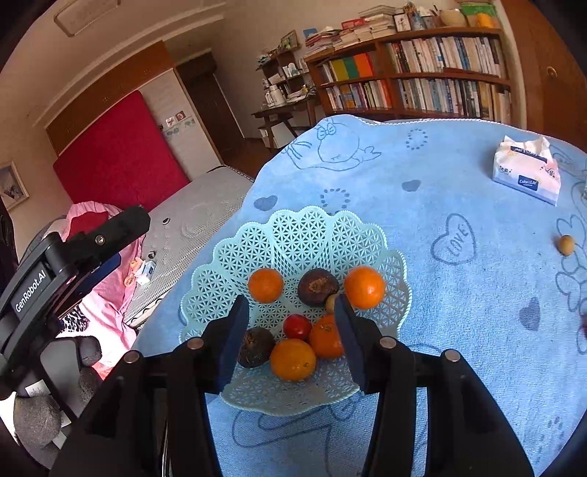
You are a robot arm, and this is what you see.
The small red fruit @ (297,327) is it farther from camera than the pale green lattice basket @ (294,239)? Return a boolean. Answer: False
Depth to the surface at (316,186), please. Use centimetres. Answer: 35.5 centimetres from the camera.
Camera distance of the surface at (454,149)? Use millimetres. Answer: I'd estimate 321 millimetres.
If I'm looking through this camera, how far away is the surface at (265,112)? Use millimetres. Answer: 2390 millimetres or so.
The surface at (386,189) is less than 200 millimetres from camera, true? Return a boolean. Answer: False
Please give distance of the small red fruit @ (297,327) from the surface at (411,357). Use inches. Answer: Roughly 5.4 inches.
